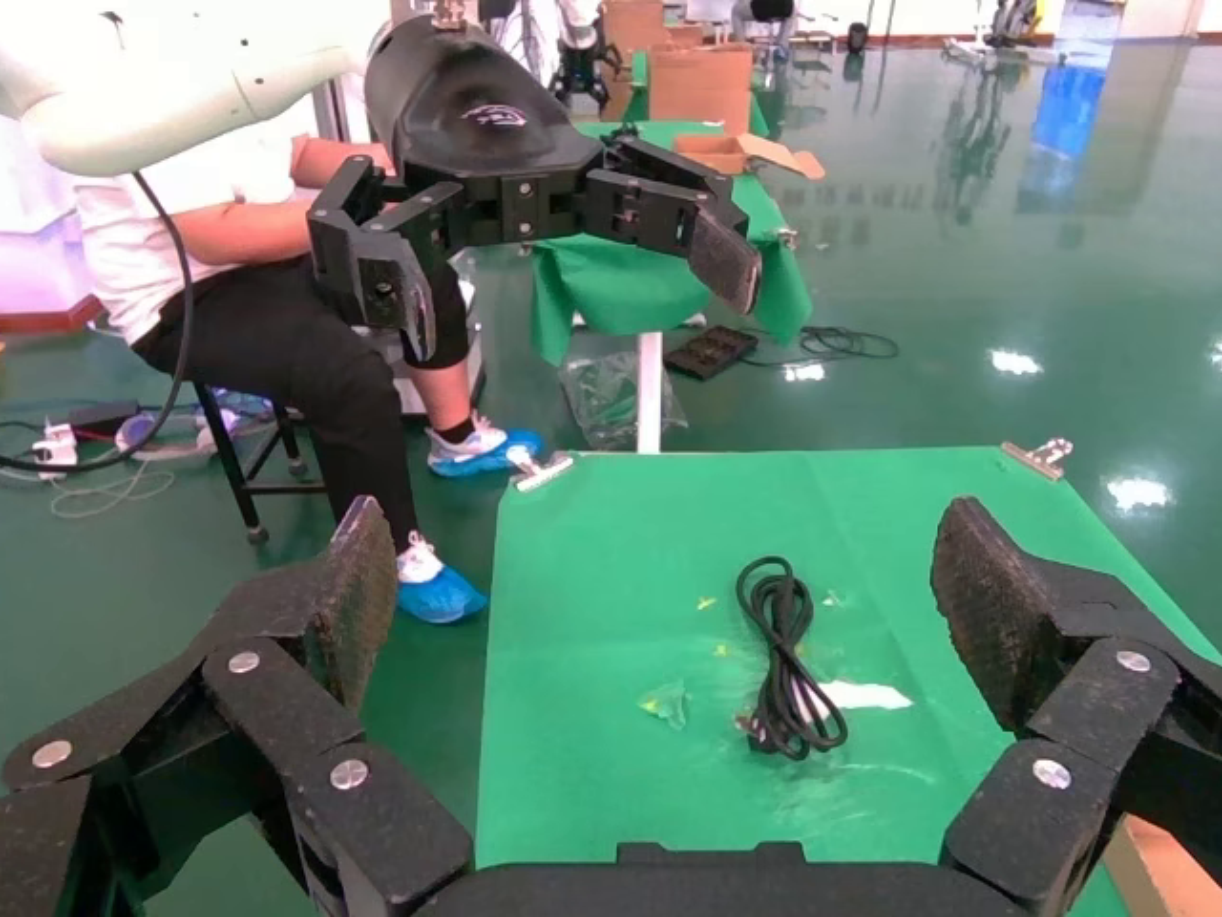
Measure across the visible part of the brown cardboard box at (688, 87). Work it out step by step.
Real size ≈ 35.8 cm
Opposite edges: (650, 87), (749, 87)
Size in the image = 749 − 650 = 99 px
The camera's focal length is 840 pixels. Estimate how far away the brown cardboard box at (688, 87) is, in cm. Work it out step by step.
Depth = focal length × real size / size in the image = 840 × 35.8 / 99 = 303.8 cm
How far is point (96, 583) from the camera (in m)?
1.803
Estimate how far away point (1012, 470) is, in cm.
97.1
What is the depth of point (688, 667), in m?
0.701
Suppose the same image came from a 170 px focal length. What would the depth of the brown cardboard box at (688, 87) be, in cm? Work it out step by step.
Depth = focal length × real size / size in the image = 170 × 35.8 / 99 = 61.5 cm
